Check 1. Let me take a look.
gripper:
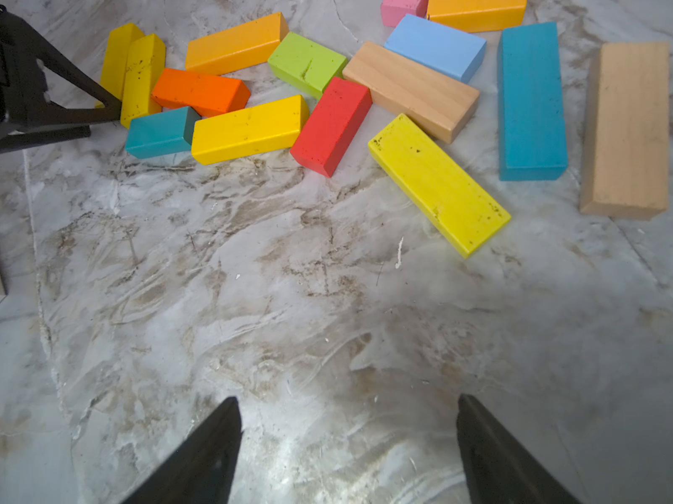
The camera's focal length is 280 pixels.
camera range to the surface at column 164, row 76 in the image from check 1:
255 millimeters.
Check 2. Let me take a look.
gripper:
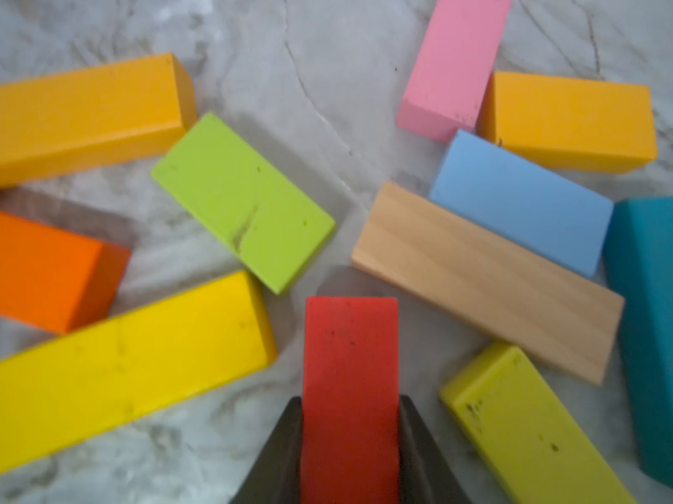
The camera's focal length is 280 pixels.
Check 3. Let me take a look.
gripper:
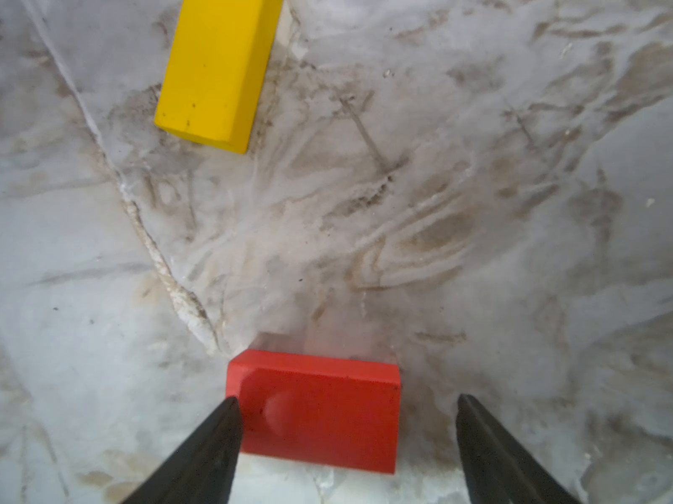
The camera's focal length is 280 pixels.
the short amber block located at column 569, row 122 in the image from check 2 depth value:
100 millimeters.
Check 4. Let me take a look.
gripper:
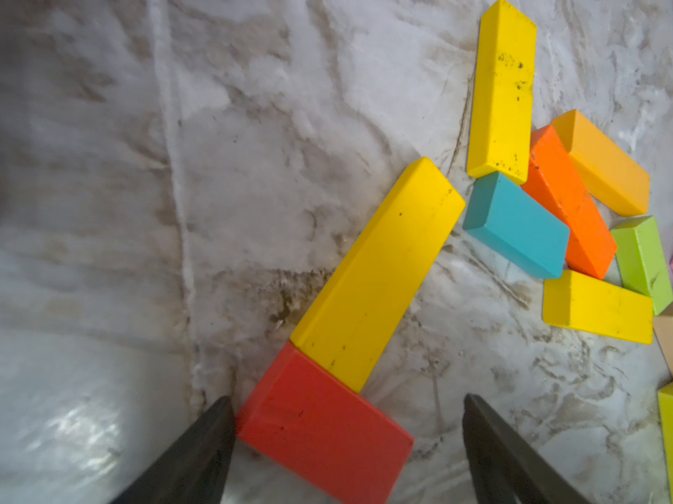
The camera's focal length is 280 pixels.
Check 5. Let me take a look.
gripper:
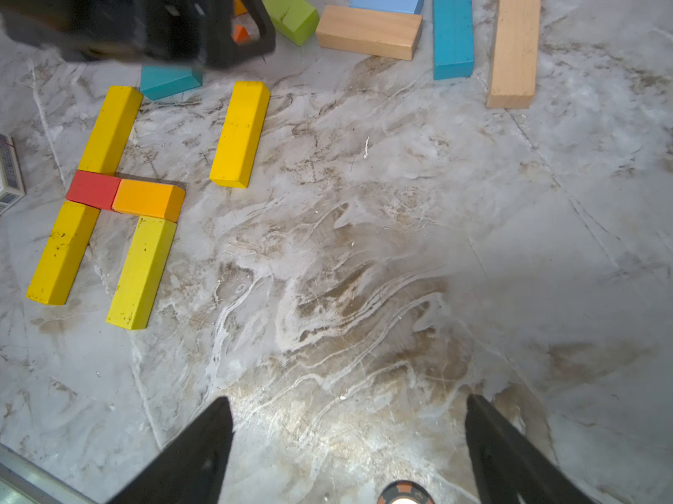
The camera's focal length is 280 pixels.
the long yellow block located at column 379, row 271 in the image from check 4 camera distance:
109 millimeters.
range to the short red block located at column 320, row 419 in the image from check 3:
94 millimeters.
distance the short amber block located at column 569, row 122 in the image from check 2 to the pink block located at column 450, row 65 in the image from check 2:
48 millimeters.
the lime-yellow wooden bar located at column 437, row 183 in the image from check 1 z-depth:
157 millimeters.
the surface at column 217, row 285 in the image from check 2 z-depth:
92 millimeters.
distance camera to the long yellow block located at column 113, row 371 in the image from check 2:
89 millimeters.
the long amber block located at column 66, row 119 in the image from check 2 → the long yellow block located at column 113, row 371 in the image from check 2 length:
83 millimeters.
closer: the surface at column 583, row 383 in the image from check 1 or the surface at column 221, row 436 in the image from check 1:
The surface at column 221, row 436 in the image from check 1.
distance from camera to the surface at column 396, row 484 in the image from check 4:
120 millimeters.
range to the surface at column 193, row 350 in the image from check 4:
98 millimeters.
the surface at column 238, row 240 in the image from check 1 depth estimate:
206 millimeters.
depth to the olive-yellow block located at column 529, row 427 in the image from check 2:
84 millimeters.
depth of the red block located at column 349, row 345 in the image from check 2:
83 millimeters.
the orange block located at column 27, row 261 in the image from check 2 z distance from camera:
96 millimeters.
